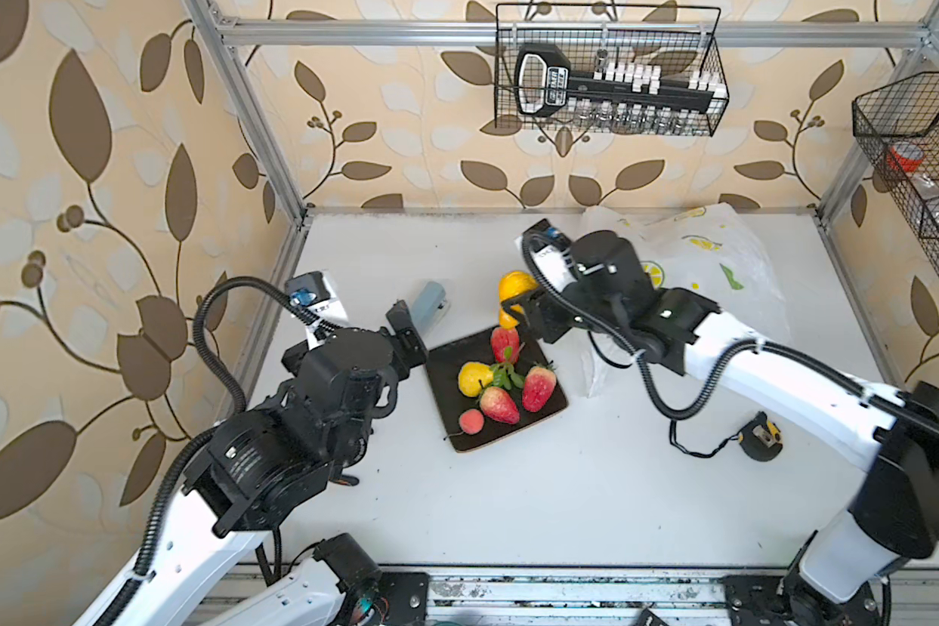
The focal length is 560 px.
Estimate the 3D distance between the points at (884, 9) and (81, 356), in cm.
127.5
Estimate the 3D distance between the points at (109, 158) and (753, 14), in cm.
98.0
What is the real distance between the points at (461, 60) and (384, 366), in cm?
69.1
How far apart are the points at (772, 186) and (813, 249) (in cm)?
16.1
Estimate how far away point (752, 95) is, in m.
1.041
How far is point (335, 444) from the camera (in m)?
0.470
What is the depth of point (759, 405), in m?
0.529
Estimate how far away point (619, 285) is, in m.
0.584
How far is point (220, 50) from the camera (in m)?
0.943
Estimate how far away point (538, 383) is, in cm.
91.2
